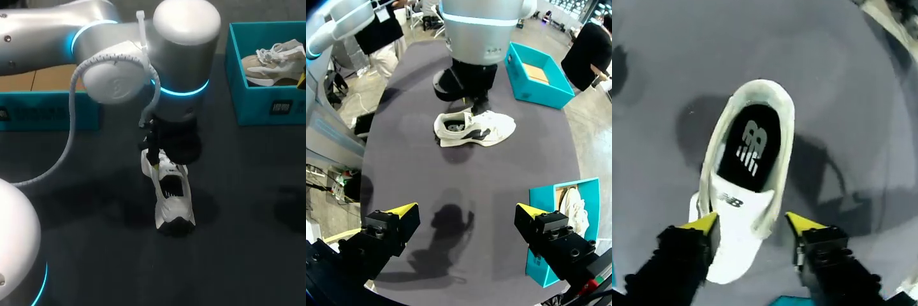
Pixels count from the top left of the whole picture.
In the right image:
Q1. Find the real distance, not the image one, between the black printed insole at pixel (749, 149) and point (765, 76).
[A] 8cm
[B] 11cm
A1. [B]

Q2. Please tell me the depth of the black printed insole at pixel (749, 149) as seen from the camera.
[A] 9cm
[B] 19cm
A2. [B]

Q3. Please tell me the depth of point (679, 147) as seen from the camera.
[A] 82cm
[B] 43cm
[C] 158cm
[D] 22cm
A3. [D]

Q4. Which object, point (672, 54) or the dark grey worktop at pixel (859, 113), has more distance to the camera?
[A] the dark grey worktop at pixel (859, 113)
[B] point (672, 54)
A4. [A]

Q5. what is distance of point (765, 76) to the camera
[A] 16cm
[B] 22cm
A5. [B]

Q6. Length of the straight line joining point (728, 18) and the dark grey worktop at pixel (859, 113)?
[A] 26cm
[B] 8cm
[C] 49cm
[D] 14cm
A6. [A]

Q7. What is the depth value of point (728, 18)?
[A] 21cm
[B] 30cm
[C] 61cm
[D] 43cm
A7. [A]

Q8. Compute the depth of point (679, 81) in camera coordinates.
[A] 95cm
[B] 21cm
[C] 58cm
[D] 35cm
A8. [B]

